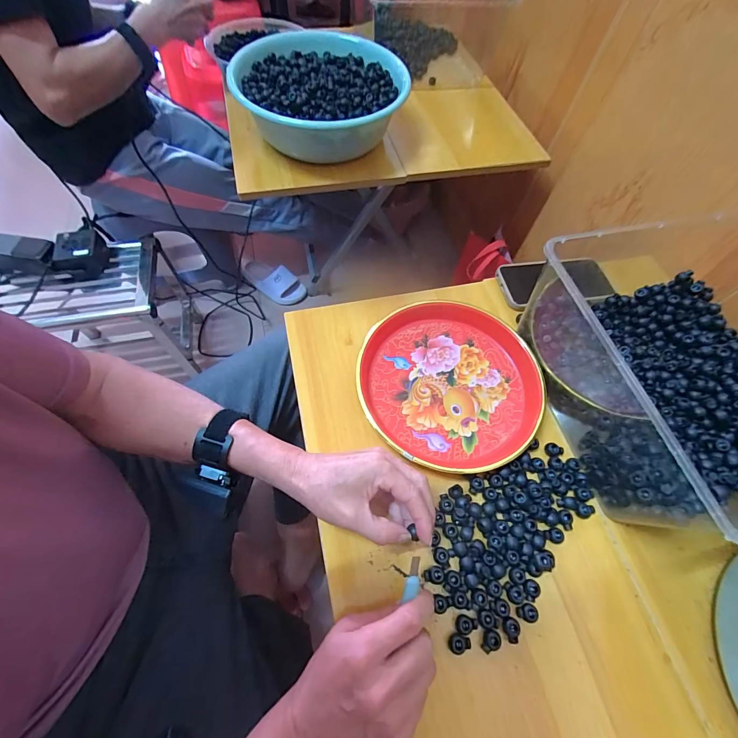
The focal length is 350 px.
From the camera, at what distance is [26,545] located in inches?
9.70

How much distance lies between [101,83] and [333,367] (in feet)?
1.578

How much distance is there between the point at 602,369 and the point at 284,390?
1.448ft

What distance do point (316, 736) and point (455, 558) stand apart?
178mm

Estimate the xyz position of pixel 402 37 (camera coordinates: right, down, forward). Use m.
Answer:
(0.064, -0.642, 0.680)

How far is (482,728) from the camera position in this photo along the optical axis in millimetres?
302

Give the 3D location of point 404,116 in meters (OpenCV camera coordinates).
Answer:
(0.067, -0.483, 0.672)

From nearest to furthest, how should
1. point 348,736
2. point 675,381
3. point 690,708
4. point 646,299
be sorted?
point 348,736
point 690,708
point 675,381
point 646,299

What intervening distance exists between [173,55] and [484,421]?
3.829 ft

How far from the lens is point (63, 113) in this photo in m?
0.483

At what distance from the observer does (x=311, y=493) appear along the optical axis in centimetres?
32.0

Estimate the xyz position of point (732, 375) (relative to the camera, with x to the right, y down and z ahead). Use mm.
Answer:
(411, 7, 397)

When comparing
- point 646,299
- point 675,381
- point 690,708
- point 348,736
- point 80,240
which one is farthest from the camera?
point 80,240

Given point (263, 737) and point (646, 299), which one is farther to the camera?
point (646, 299)

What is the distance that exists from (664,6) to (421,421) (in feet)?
1.884

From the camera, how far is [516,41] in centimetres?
68.1

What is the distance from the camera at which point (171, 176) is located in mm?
693

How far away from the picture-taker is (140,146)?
61.3 centimetres

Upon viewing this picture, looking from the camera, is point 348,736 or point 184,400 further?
point 184,400

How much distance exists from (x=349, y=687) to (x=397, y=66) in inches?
30.49

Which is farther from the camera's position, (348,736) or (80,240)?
(80,240)

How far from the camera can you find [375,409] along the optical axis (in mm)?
419

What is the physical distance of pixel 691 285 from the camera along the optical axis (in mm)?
444
